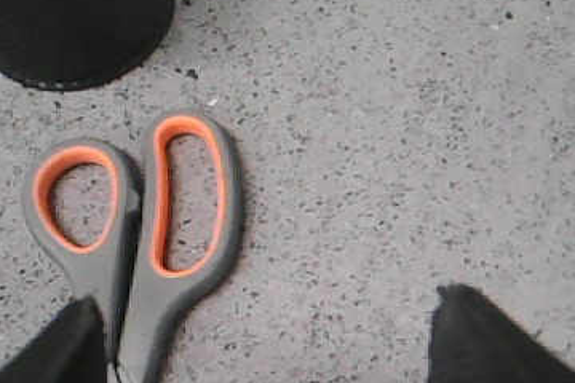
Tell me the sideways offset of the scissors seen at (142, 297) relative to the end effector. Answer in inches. left: 1.6
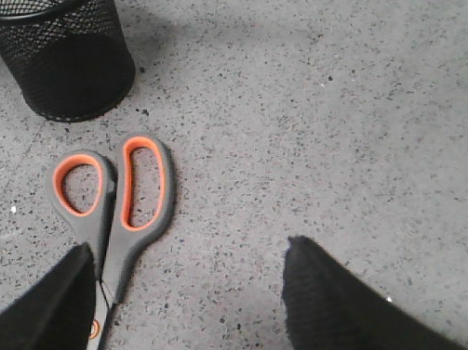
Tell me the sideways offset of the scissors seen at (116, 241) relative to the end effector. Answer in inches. left: 1.6
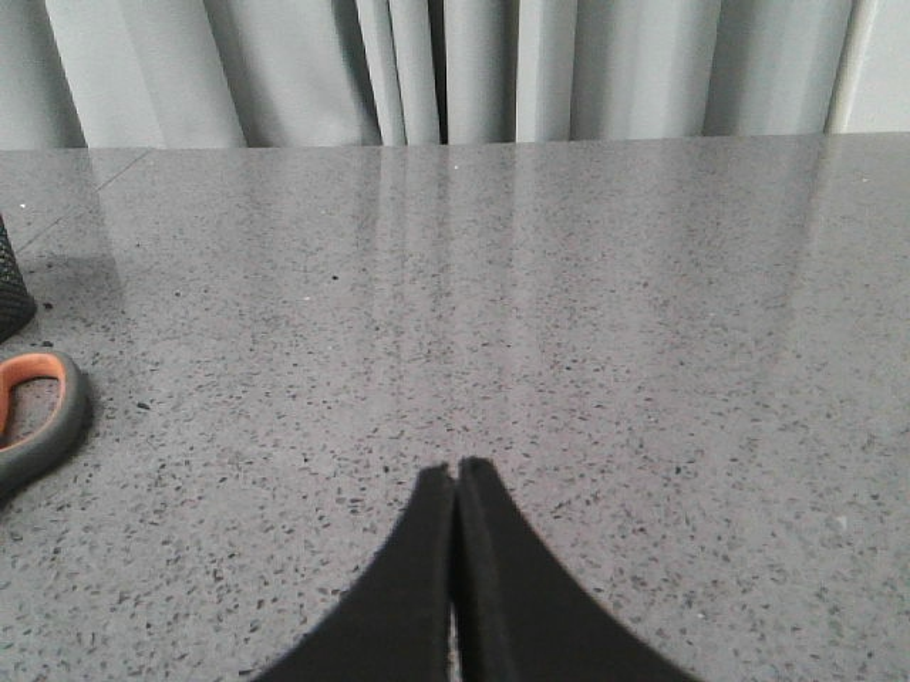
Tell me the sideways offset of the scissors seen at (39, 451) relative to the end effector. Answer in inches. left: 5.3
